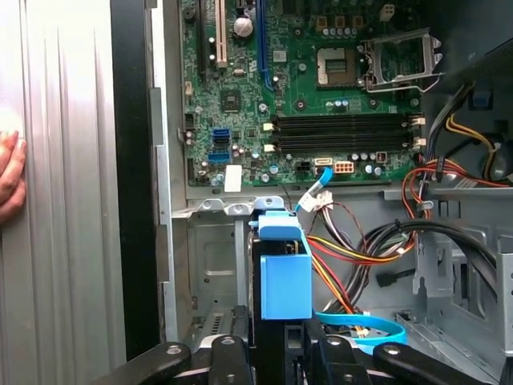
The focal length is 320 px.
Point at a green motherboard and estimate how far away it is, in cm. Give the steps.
Position in the image: (298, 116)
Edge pixels: (184, 93), (418, 93)
Size in pixels = 418 - 184 = 234 px
Real size ≈ 23.9 cm
Distance from the camera = focal length × real size / size in pixels = 320 × 23.9 / 234 = 32.7 cm
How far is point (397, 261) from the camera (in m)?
0.34
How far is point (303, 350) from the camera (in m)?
0.13
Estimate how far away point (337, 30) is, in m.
0.32
